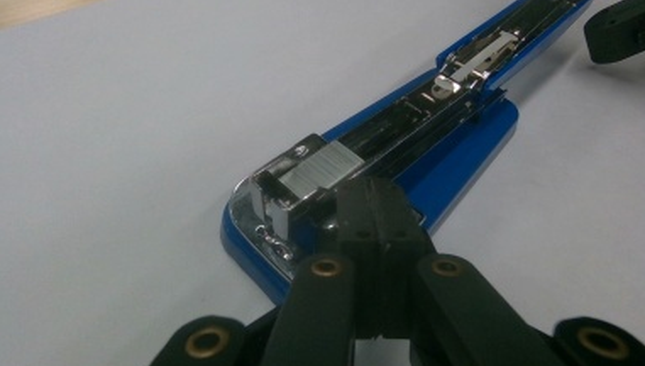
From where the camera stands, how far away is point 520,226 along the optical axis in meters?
0.135

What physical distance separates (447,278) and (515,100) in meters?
0.148

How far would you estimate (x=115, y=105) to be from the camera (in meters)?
0.166

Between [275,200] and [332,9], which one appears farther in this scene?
[332,9]

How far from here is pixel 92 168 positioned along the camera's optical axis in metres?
0.143

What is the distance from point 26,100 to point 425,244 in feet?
0.608

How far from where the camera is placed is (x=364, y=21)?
0.222 meters

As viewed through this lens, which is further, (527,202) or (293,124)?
(293,124)

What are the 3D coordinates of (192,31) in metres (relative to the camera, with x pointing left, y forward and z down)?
(0.073, 0.206, -0.085)

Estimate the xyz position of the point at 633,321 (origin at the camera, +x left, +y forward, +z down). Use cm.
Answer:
(-10.0, 11.4, 4.4)

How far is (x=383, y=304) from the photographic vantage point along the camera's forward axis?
75mm

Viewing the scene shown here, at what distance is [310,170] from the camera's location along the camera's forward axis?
10.0cm

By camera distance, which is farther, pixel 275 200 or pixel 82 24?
pixel 82 24

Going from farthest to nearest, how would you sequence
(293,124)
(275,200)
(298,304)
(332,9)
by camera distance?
1. (332,9)
2. (293,124)
3. (275,200)
4. (298,304)

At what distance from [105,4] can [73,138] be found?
0.114m

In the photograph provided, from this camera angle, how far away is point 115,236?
0.412 feet

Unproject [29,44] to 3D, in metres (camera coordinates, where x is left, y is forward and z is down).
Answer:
(0.152, 0.191, -0.071)

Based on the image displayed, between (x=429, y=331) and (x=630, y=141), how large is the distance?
16.5cm

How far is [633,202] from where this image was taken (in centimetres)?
14.4

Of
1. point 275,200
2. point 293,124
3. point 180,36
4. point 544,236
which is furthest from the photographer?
point 180,36

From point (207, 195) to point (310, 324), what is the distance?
0.092m

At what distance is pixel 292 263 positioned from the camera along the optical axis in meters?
0.095

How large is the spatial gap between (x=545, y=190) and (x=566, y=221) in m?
0.015
